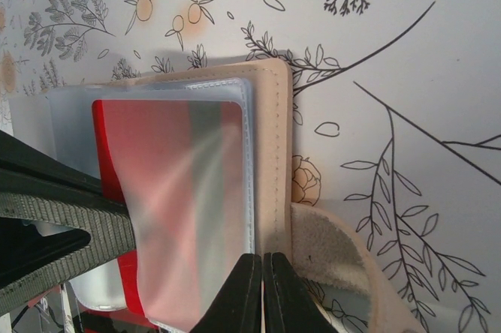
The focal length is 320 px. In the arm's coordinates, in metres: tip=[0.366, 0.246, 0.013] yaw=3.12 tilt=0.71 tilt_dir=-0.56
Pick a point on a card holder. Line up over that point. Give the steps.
Card holder: pixel (271, 138)
Where the gripper would land: (277, 264)
Gap right in the image ≈ 0.002 m
Gap up in the image ≈ 0.039 m
Image right, in the arm's axes = (cos(yaw), sin(yaw)) = (cos(3.12), sin(3.12)) = (-1.000, 0.022)
Image up, in the arm's axes = (-sin(yaw), cos(yaw)) = (-0.022, -1.000)
Move = gap right × image right + gap up × image up = 0.002 × (-1.000, 0.022) + 0.039 × (-0.022, -1.000) = (-0.003, -0.039) m
New position = tip + move = (0.366, 0.246) + (-0.003, -0.039) = (0.363, 0.207) m
Distance to move = √((-0.003)² + (-0.039)²) = 0.039 m
Lined up before moving (within 0.02 m)? 0.039 ≥ 0.02, so no
